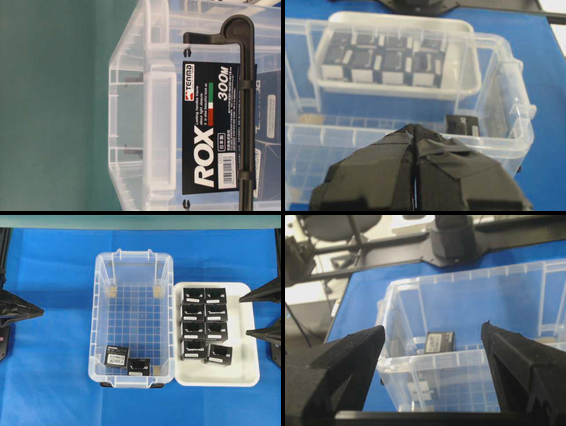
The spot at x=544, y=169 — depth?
~19.3 inches
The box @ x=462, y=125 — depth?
~18.5 inches
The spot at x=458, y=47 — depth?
~18.2 inches
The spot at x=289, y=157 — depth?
~13.8 inches
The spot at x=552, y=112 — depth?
~23.2 inches
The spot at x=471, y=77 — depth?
~19.2 inches
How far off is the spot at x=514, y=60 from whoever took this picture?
~16.4 inches
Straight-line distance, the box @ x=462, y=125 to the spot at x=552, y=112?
~8.3 inches
